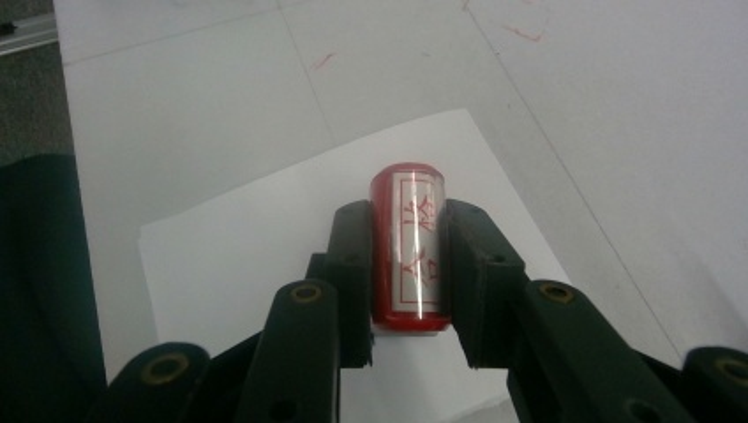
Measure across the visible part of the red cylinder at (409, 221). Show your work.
Actual size: about 4.1 cm
Endpoints: (408, 162), (411, 330)
Size in pixels = sqrt((411 - 408)^2 + (330 - 162)^2) = 168 px
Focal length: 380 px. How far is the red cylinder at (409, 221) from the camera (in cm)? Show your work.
Distance = focal length * actual size / size in pixels = 380 * 4.1 / 168 = 9.3 cm
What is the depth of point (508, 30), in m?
0.195
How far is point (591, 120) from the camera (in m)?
0.178
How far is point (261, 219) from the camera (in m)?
0.156
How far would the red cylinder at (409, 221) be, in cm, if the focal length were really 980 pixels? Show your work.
Distance = focal length * actual size / size in pixels = 980 * 4.1 / 168 = 23.9 cm
